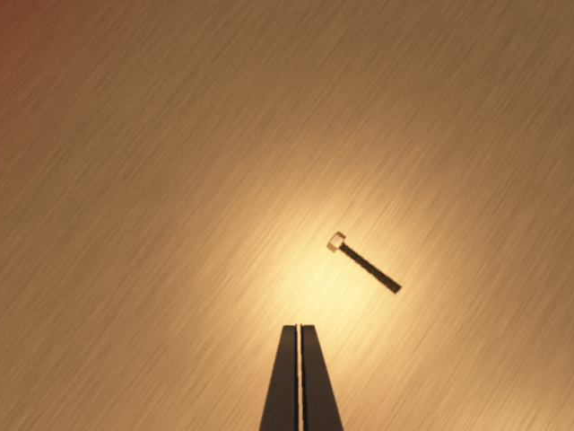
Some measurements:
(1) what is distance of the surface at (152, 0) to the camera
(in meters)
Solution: about 0.260 meters
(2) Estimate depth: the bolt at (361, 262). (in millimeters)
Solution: about 215 millimeters
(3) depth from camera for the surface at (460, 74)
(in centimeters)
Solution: about 23.6 centimeters
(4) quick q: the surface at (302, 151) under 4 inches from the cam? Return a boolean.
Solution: false
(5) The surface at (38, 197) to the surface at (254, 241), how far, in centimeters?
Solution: about 12.5 centimeters
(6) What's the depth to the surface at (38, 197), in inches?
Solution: about 9.5 inches
